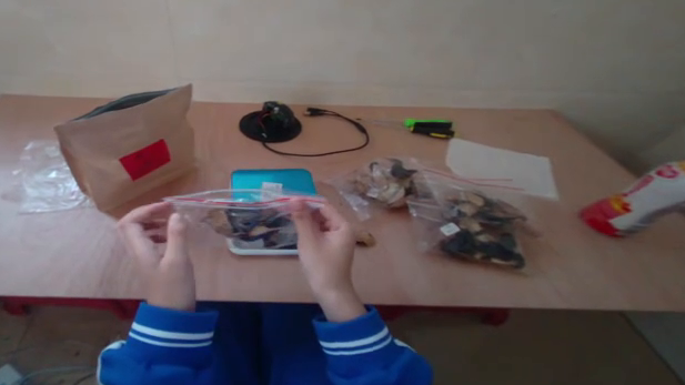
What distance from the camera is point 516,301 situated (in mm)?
535

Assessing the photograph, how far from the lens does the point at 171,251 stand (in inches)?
11.84

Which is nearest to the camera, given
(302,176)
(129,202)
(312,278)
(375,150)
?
(312,278)

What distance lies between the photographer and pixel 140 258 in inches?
11.42

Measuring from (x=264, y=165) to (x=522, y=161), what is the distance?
0.47m

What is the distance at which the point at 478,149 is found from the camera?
75.0cm

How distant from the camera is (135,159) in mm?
407

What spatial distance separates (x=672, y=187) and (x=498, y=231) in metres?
0.20

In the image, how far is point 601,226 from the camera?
0.64 metres

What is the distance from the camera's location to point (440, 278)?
52.7cm

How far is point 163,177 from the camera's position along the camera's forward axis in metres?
0.50

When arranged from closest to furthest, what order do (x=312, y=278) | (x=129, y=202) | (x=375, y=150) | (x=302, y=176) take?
(x=312, y=278) < (x=129, y=202) < (x=302, y=176) < (x=375, y=150)

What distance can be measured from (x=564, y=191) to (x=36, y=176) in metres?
0.86

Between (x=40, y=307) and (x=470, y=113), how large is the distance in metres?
1.24

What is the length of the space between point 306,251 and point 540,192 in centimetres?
49.9

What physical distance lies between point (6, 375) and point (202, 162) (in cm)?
79.5

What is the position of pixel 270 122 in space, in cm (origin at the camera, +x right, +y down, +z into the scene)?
(-13.4, -17.6, 65.1)

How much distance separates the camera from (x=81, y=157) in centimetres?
35.9

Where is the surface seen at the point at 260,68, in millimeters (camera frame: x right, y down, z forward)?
(-154, -321, 640)

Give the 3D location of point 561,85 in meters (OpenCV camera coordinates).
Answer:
(0.437, -0.299, 0.821)

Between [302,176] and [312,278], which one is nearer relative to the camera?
[312,278]

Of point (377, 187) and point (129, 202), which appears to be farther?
point (377, 187)

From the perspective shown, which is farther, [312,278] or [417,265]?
[417,265]
